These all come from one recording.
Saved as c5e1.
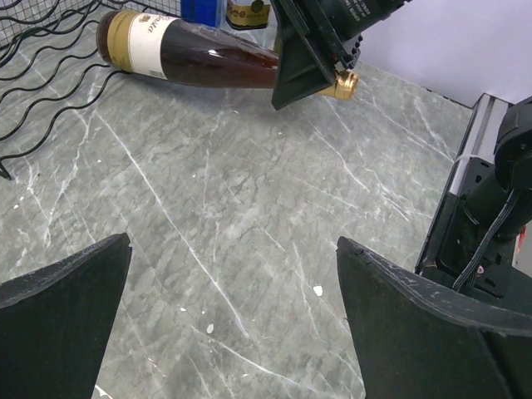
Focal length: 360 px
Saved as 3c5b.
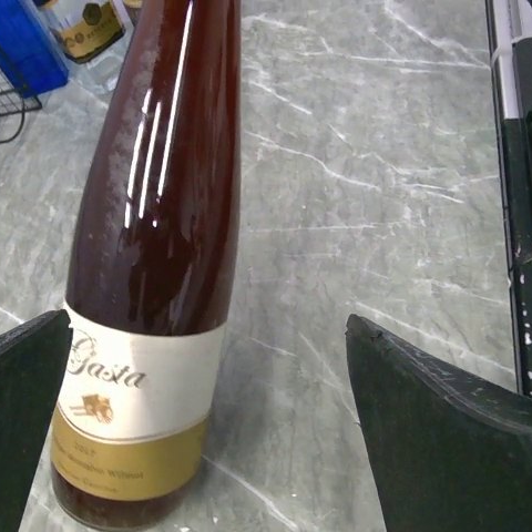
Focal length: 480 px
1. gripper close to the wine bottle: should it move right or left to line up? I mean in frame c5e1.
Left.
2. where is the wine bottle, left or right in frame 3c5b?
Left.
